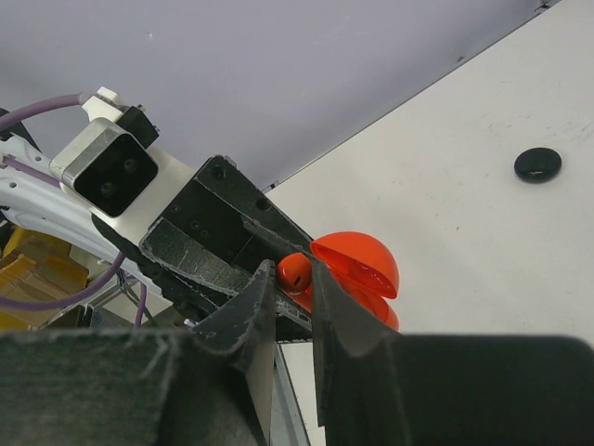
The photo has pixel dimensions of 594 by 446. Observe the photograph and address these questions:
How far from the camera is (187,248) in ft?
0.651

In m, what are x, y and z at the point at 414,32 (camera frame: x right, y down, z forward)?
(0.217, -0.361, 0.671)

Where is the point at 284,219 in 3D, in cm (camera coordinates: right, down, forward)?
(-0.8, -0.3, 20.3)

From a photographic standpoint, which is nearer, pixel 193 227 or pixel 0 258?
pixel 193 227

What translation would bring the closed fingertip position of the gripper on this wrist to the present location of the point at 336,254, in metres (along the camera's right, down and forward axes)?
(0.018, -0.005, 0.008)

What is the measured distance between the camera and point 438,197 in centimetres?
49.6

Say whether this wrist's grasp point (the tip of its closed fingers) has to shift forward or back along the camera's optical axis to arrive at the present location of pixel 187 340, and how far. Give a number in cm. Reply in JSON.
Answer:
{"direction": "back", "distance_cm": 11.4}

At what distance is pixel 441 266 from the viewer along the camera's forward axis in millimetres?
433

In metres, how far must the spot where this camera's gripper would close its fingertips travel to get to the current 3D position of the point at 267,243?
0.076

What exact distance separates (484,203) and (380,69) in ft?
1.228

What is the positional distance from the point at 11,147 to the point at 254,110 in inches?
16.13

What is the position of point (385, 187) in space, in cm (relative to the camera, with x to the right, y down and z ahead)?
(13.4, -5.9, 55.4)

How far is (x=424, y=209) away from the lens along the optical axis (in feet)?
1.620

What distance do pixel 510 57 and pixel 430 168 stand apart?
26.2 centimetres

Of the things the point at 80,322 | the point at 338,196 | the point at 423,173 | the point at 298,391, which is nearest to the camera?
the point at 298,391

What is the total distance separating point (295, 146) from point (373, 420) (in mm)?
732

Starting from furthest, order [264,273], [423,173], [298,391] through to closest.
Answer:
1. [423,173]
2. [298,391]
3. [264,273]

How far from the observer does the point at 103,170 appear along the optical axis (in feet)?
0.622

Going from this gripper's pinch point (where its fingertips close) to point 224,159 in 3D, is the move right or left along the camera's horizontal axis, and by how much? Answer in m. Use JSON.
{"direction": "left", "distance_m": 0.042}

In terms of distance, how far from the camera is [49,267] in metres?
0.755

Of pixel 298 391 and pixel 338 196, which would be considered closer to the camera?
pixel 298 391

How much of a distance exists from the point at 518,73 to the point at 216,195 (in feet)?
1.889

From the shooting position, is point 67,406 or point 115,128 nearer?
point 67,406

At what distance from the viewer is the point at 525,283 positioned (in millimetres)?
376

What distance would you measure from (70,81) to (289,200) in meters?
0.396

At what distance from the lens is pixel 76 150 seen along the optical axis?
0.184 meters

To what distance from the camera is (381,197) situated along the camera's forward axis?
0.545 metres
